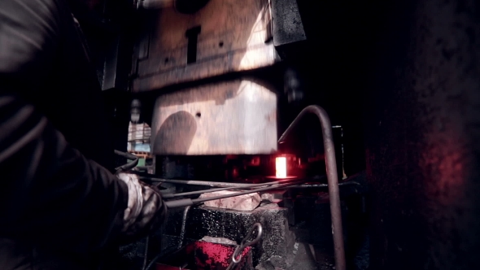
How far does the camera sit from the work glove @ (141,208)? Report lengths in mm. 570 millimeters.
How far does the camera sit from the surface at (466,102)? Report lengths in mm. 391 millimeters.
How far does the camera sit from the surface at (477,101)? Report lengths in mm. 381 millimeters.
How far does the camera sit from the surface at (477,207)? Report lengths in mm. 383 millimeters.
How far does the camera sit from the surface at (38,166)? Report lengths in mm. 429 millimeters.
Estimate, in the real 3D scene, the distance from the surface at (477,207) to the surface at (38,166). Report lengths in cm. About 69.9 centimeters.
